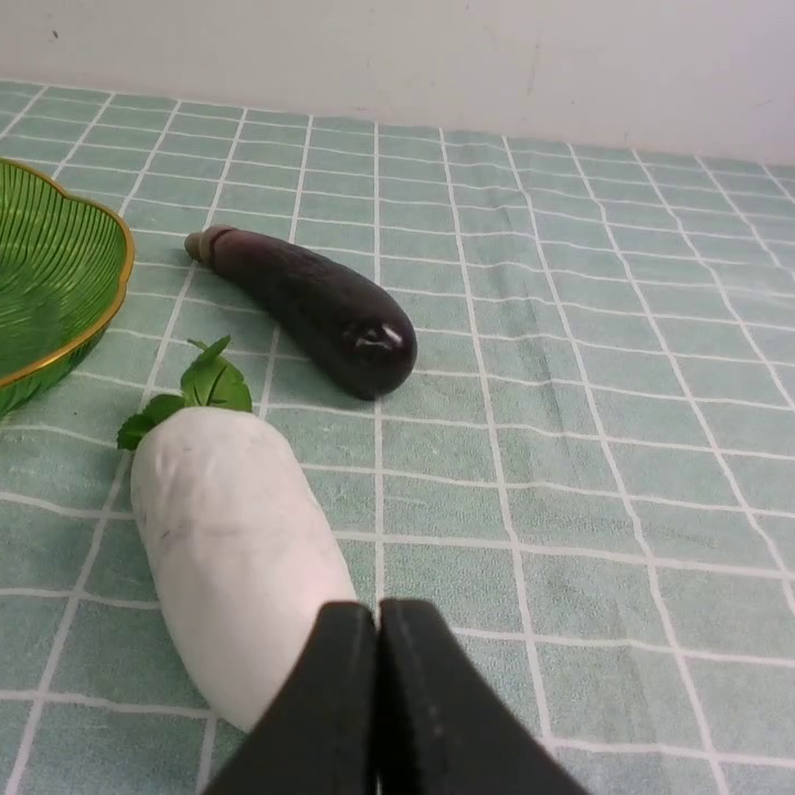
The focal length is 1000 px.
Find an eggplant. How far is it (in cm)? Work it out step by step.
Pixel: (346, 321)
Opposite edges: (280, 326), (336, 262)
Size in the image = √((336 - 280)² + (326 - 262)²) = 85 px
Real size ≈ 3.8 cm
Distance = focal length × real size / size in the image = 1000 × 3.8 / 85 = 44.7 cm
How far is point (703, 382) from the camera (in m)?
0.462
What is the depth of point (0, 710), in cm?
27.6
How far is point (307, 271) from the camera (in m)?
0.444
